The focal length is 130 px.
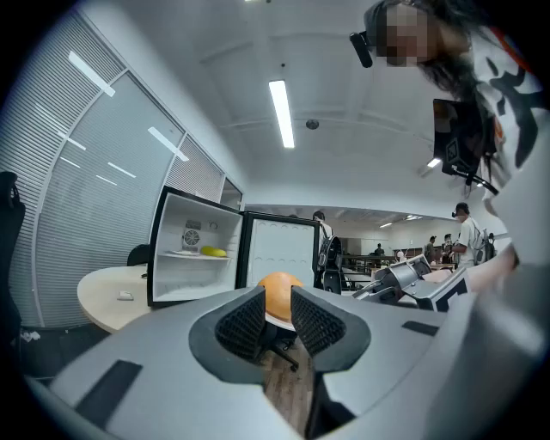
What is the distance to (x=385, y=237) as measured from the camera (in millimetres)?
3550

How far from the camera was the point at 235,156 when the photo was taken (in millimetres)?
2636

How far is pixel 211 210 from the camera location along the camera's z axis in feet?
1.988

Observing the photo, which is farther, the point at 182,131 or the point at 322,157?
the point at 322,157

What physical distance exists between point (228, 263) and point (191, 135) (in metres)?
1.895

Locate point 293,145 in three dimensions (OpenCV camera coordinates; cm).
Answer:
(32.3, -137.4, 216.4)

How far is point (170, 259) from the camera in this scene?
542 millimetres

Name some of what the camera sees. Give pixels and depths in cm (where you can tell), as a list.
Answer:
- fridge (193, 248): 64.1 cm
- orange food (278, 287)

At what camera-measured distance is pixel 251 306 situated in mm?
85

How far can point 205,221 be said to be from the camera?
71.2 centimetres

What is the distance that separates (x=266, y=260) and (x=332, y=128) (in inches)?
112.25

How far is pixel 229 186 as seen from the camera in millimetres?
2697

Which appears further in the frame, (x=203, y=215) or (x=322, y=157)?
(x=322, y=157)

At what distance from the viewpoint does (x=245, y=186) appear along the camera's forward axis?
3.183 m

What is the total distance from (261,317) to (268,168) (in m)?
3.486

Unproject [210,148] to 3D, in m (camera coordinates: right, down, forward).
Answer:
(-1.120, -1.242, 1.911)

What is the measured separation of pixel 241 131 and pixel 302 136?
134.6cm

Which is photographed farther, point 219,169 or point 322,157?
point 322,157
